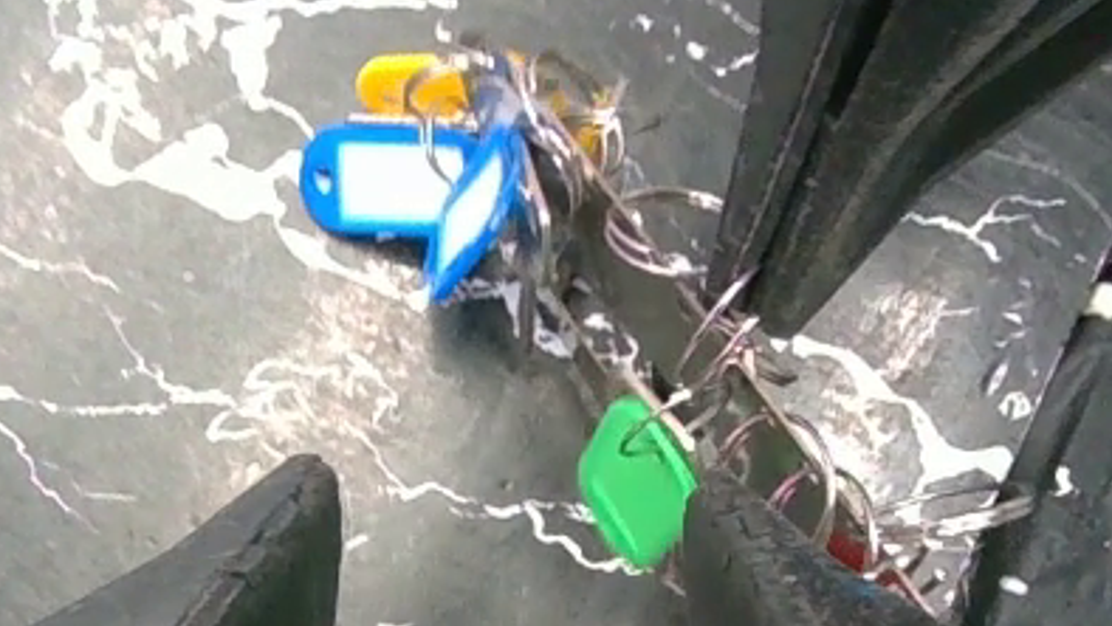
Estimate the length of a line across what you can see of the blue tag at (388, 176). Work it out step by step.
Real size ≈ 2.4 cm
Opposite edges: (388, 119), (388, 235)
Apparent size = 235 - 119 = 116 px
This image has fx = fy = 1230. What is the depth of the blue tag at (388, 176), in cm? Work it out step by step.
Distance = focal length × real size / apparent size = 1230 × 2.4 / 116 = 25.4 cm
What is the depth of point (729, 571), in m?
0.115
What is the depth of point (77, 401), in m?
0.251
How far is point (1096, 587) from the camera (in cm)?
25.8
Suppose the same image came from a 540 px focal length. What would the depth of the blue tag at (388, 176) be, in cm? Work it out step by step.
Distance = focal length × real size / apparent size = 540 × 2.4 / 116 = 11.2 cm
